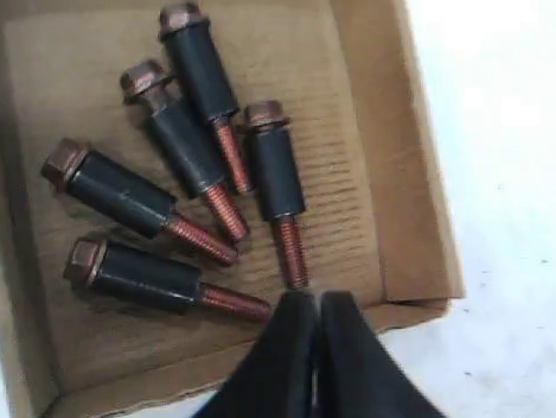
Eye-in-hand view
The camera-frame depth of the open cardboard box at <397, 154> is eleven inches.
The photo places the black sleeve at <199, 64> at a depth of ten inches.
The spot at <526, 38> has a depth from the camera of fourteen inches.
